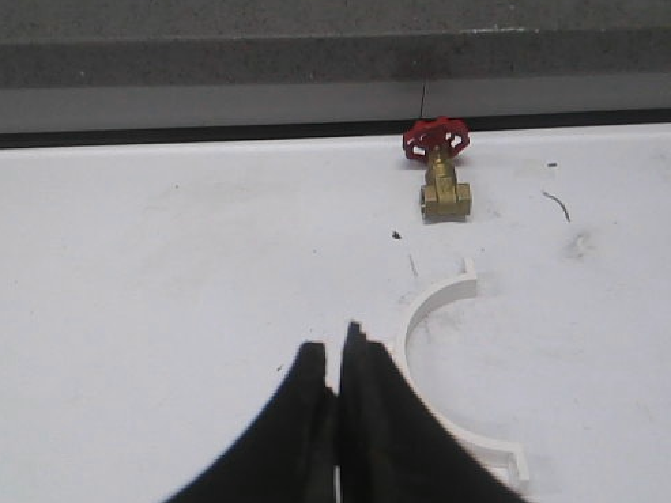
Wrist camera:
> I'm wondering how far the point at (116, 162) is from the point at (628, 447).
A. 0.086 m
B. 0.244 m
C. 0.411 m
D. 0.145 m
C. 0.411 m
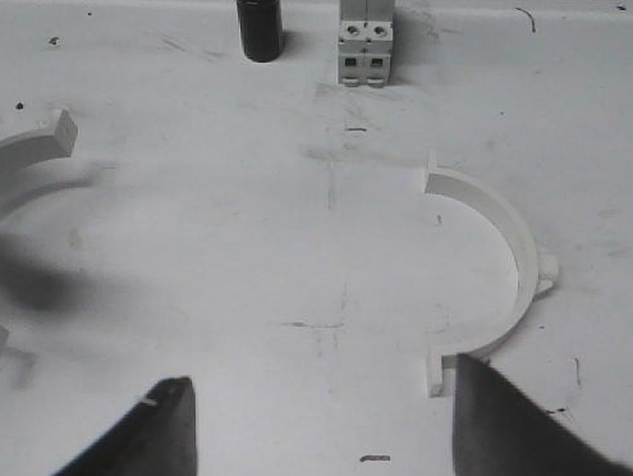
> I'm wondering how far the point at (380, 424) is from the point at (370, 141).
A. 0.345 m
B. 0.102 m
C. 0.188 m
C. 0.188 m
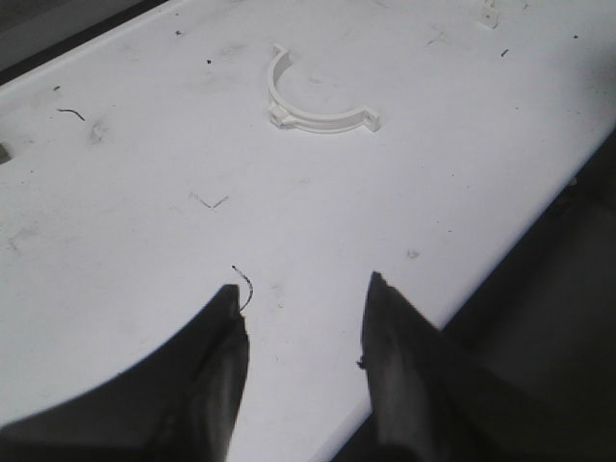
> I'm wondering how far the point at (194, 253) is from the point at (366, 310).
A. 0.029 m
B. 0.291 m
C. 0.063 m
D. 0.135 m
B. 0.291 m
